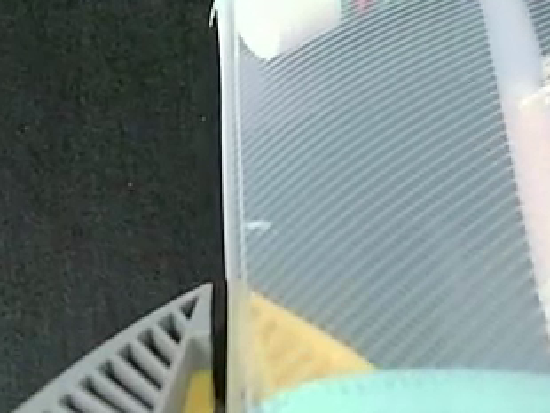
[request] From the camera's point of view, is the point at (171,178) more than 40 cm away? True or false?
[reply] False
[request] Is the separation between the point at (194,158) and the camera under 21 cm? True or false?
[reply] False
[request] Estimate how far from the lens the point at (22,249) is.
[reply] 27.9 cm
[request] More than 15 cm between the camera and the point at (146,263)? True or false?
[reply] True
